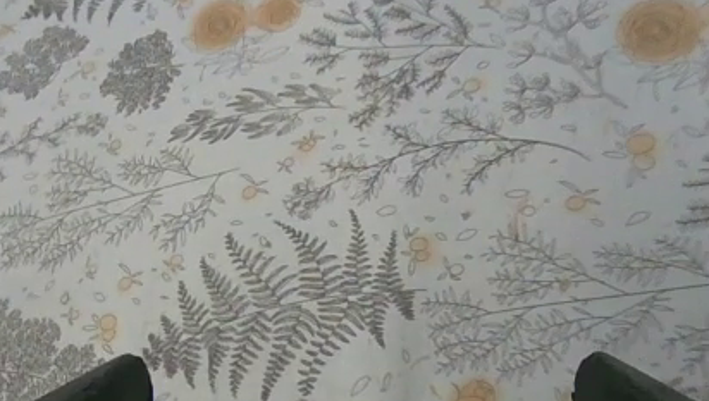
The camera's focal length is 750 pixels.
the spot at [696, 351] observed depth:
309 millimetres
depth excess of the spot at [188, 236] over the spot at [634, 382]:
304 millimetres
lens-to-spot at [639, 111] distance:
368 millimetres
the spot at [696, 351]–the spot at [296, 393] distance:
184 millimetres
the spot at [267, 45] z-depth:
466 millimetres
